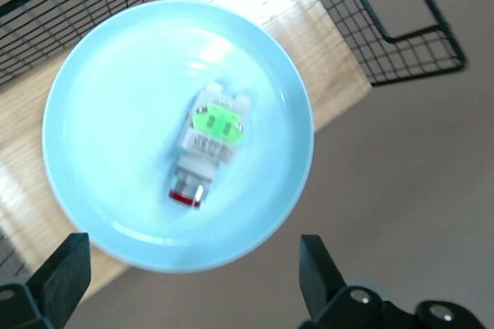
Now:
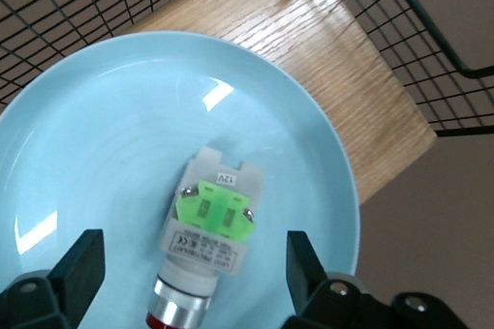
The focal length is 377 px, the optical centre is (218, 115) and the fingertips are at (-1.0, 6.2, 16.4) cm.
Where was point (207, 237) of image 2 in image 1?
[213, 140]
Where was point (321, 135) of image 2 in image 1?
[290, 80]
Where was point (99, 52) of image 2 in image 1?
[138, 13]
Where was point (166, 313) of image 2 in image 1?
[183, 189]
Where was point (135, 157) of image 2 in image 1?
[160, 88]
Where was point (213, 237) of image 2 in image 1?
[216, 140]
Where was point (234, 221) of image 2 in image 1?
[231, 130]
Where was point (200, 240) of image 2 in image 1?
[208, 142]
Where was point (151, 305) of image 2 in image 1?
[173, 185]
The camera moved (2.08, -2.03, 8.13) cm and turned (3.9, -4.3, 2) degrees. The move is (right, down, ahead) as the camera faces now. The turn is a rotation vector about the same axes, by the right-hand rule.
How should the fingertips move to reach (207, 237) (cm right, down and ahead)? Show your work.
In image 1: (213, 140)
Lens distortion: small
With the camera's turn undone = (213, 140) rotated by (-3.9, 4.3, -2) degrees = (243, 166)
Shift in y = 166 - 237 = -71 px
Pixels from centre = 166 - 115 = 51 px
Depth = (focal length * move down - pixels from centre * move ahead) / shift = (377 * (-2.03) - 51 * 8.13) / (-71) = (-765.31 - 414.63) / (-71) = -1179.94 / (-71) = 16.6 cm
Right of the camera = (x - centre x) * depth / focal length = (207 - 218) * 16.6 / 377 = -0.5 cm
Down from the camera = (y - centre y) * depth / focal length = (237 - 115) * 16.6 / 377 = 5.4 cm
From the fingertips = (right, down, depth) - fingertips = (-0.5, 5.4, 16.6) - (-1.0, 6.2, 16.4) = (0.5, -0.8, 0.2) cm
Between the fingers? yes
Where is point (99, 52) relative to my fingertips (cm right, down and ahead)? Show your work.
In image 1: (138, 13)
Lens distortion: small
With the camera's turn undone = (138, 13) rotated by (-3.9, 4.3, -2) degrees = (165, 44)
Shift in x = 165 - 99 = 66 px
Pixels from centre = 165 - 218 = -53 px
Depth = (focal length * move right - pixels from centre * move ahead) / shift = (377 * 2.08 - (-53) * 8.13) / 66 = (784.16 - (-430.89)) / 66 = 1215.05 / 66 = 18.4 cm
Right of the camera = (x - centre x) * depth / focal length = (99 - 218) * 18.4 / 377 = -5.8 cm
Down from the camera = (y - centre y) * depth / focal length = (52 - 115) * 18.4 / 377 = -3.1 cm
From the fingertips = (right, down, depth) - fingertips = (-5.8, -3.1, 18.4) - (-1.0, 6.2, 16.4) = (-4.8, -9.3, 2.0) cm
Between the fingers? no
